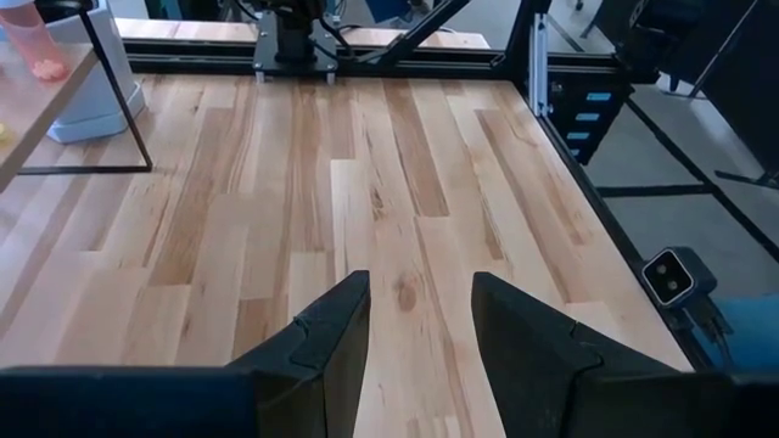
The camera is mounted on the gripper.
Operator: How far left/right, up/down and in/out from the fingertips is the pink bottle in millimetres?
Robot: 273 mm left, 92 mm up, 212 mm forward
